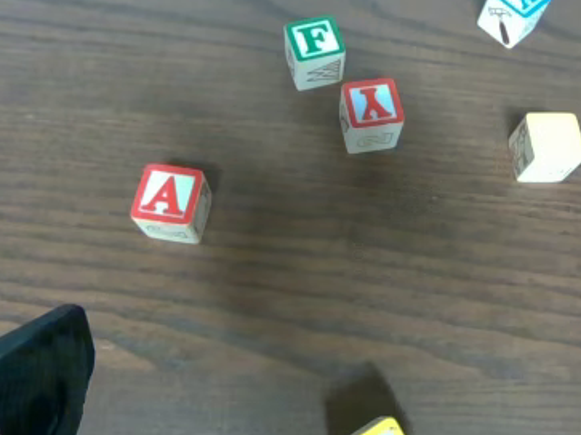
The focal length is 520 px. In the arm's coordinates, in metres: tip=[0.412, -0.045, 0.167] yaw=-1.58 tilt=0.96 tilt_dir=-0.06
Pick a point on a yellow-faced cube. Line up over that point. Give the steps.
Yellow-faced cube: at (548, 146)
Going straight down, the gripper lands at: (308, 399)
Gap right in the image ≈ 0.125 m
Gap up in the image ≈ 0.126 m
Image right, in the arm's axes = (cos(yaw), sin(yaw)) = (cos(-1.58), sin(-1.58)) = (-0.009, -1.000)
Image up, in the arm's axes = (-sin(yaw), cos(yaw)) = (1.000, -0.009)
Move = gap right * image right + gap up * image up = 0.125 * (-0.009, -1.000) + 0.126 * (1.000, -0.009) = (0.125, -0.126) m
New position = tip + move = (0.412, -0.045) + (0.125, -0.126) = (0.537, -0.171) m
Distance to move = sqrt(0.125^2 + (-0.126)^2) = 0.177 m
Lined up to begin with (within 0.02 m)? 0.177 >= 0.02, so no
